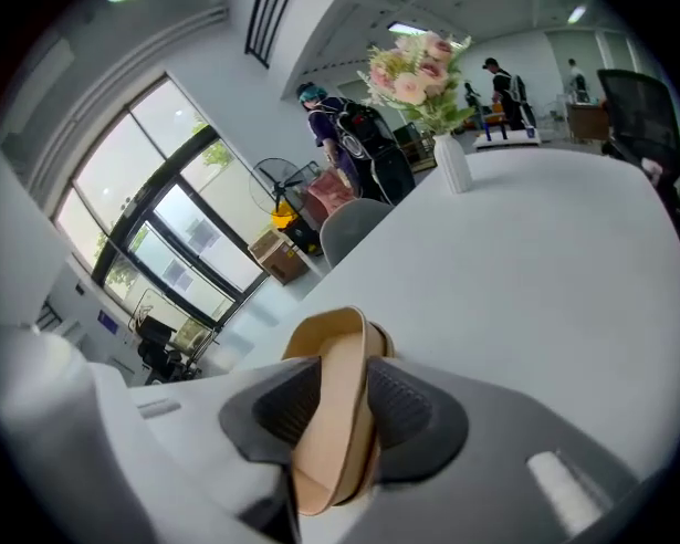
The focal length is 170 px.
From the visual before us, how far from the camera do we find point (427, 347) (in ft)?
0.54

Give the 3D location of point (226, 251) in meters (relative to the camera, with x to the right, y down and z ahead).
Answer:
(-2.028, -0.369, 2.643)

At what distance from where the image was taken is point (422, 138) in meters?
3.11

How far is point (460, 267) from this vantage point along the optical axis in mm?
203

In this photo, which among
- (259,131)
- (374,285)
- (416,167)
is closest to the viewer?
(374,285)

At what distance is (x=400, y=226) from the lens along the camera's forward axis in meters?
0.35

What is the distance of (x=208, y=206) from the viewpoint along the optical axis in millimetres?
2294

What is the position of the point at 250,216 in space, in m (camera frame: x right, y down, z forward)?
(-1.592, -0.995, 2.695)

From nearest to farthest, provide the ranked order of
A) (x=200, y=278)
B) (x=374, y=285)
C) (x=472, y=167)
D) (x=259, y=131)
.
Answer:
(x=374, y=285), (x=472, y=167), (x=259, y=131), (x=200, y=278)

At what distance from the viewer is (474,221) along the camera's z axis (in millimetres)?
233

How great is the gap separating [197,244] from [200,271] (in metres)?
0.47

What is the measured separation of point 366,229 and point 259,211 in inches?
110.12

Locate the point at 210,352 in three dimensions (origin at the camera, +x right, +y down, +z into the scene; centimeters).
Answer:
(-239.5, 147.1, 246.0)

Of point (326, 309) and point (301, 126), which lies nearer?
point (326, 309)

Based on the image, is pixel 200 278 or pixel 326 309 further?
pixel 200 278

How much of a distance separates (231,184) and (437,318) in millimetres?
3367

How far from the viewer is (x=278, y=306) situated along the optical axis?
85.37 inches

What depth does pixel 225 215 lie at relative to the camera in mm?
2480

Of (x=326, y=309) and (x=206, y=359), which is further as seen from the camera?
(x=206, y=359)

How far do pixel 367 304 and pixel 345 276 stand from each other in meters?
0.10

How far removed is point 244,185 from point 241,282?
177.4 centimetres

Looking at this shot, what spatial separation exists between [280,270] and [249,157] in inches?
74.40

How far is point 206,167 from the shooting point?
2.10 metres
